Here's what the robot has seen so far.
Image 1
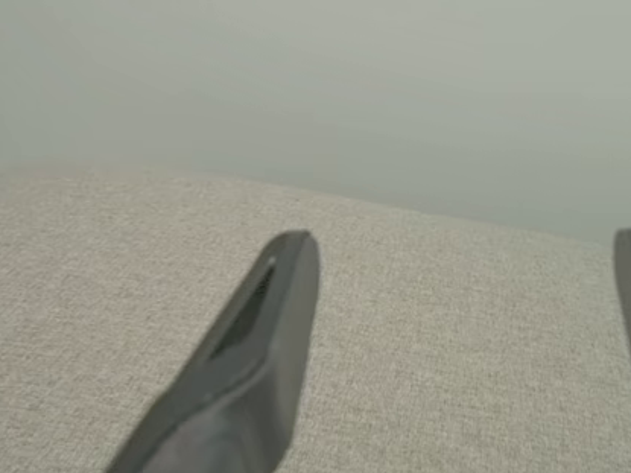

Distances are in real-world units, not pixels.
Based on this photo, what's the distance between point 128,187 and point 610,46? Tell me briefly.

Somewhere around 17.5 in.

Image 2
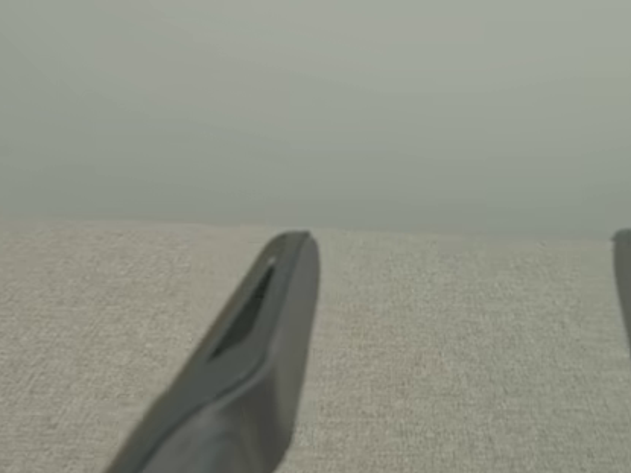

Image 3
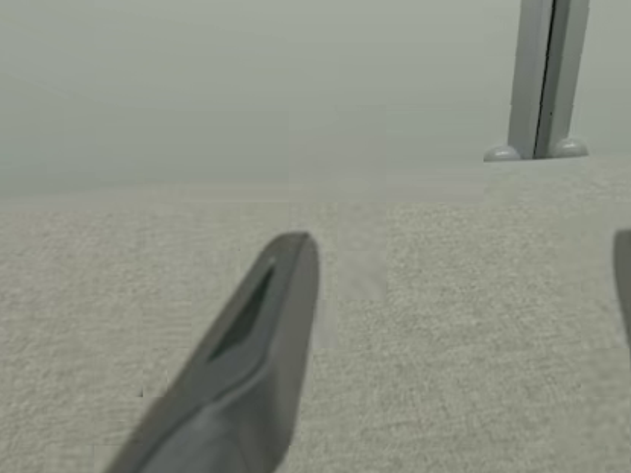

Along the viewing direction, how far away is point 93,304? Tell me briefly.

Roughly 10.7 in.

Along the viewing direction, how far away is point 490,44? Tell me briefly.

That's 24.4 in.

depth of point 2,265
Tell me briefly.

The camera is 12.0 in from point 2,265.

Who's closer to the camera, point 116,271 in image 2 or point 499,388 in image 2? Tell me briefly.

Point 499,388 in image 2, it seems.

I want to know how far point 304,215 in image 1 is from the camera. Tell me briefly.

18.4 in from the camera.

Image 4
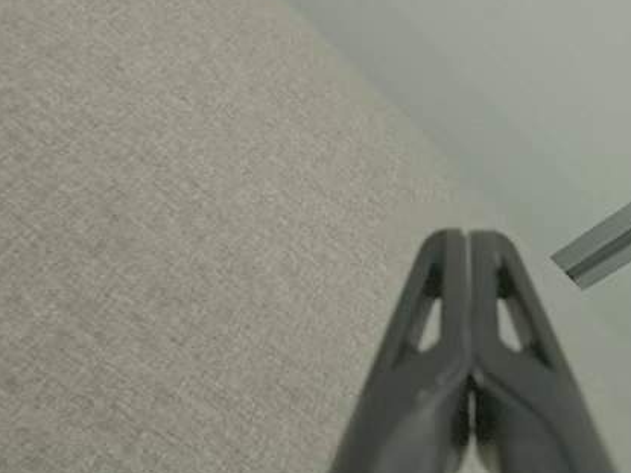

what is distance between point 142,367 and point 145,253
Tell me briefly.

Close to 1.6 in.

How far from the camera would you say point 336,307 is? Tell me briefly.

11.5 in or so.

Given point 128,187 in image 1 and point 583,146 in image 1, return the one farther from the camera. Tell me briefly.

Point 583,146 in image 1, it's more distant.

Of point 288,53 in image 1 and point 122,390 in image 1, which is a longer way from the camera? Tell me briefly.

Point 288,53 in image 1 is the farther one.

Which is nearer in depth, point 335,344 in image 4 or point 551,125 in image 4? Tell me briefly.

Point 335,344 in image 4 is nearer.

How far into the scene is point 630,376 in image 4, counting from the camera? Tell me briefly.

It's about 17.7 in away.

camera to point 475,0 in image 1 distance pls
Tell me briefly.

Looks like 26.4 in.

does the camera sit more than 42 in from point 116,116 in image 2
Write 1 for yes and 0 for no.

0

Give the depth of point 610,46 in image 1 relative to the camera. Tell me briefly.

Its depth is about 25.9 in.

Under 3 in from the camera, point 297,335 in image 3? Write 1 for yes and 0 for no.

0

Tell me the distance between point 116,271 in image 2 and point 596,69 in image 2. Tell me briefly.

I get 18.7 in.

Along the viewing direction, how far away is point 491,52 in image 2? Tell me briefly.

Depth: 26.4 in.

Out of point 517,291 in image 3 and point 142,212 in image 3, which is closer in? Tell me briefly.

Should be point 517,291 in image 3.

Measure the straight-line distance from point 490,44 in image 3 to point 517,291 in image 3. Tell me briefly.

Looks like 16.3 in.

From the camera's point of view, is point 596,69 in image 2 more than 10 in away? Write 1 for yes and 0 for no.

1

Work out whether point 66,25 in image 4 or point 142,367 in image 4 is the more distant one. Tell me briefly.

Point 66,25 in image 4 is further.

